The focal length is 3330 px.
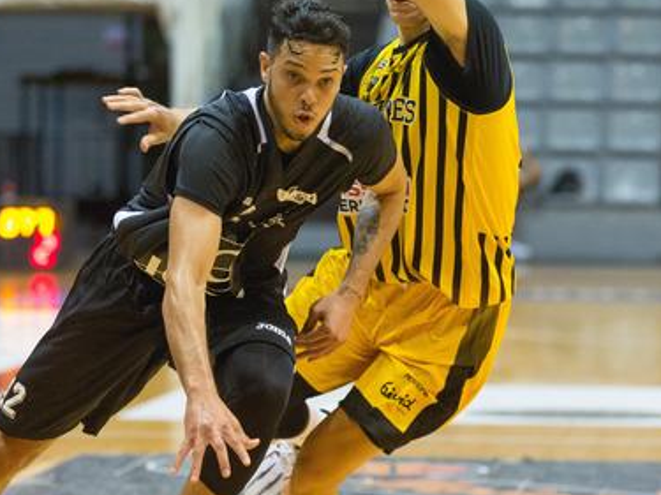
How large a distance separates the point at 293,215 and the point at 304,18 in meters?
0.78

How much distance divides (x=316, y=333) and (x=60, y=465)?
4.42m

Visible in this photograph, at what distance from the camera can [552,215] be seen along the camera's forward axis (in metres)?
33.0

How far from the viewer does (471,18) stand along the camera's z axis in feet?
27.4

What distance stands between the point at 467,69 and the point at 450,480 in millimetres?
4226

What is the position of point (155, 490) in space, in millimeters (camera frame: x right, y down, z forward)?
(-629, 877, 12039)

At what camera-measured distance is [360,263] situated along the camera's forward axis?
8.65 m

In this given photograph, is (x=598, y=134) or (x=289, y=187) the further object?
(x=598, y=134)

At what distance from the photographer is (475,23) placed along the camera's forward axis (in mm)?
8373

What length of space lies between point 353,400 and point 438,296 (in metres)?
0.38

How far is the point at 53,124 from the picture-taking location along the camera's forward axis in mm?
42284

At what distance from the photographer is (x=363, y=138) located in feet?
26.8

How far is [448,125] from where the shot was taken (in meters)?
8.66

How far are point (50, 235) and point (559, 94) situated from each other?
6.93 meters

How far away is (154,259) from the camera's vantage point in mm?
8257

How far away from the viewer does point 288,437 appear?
9.55 meters

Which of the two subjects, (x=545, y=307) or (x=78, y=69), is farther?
(x=78, y=69)

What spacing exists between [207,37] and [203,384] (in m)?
24.8

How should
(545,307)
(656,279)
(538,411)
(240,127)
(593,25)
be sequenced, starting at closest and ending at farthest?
(240,127)
(538,411)
(545,307)
(656,279)
(593,25)

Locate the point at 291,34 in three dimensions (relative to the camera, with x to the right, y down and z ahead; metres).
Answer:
(-0.09, -0.50, 7.74)

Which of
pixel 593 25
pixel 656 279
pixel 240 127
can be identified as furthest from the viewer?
pixel 593 25

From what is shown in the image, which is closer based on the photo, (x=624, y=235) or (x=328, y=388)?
(x=328, y=388)

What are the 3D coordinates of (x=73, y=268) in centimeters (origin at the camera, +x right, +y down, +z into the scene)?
(-239, 20, 3096)
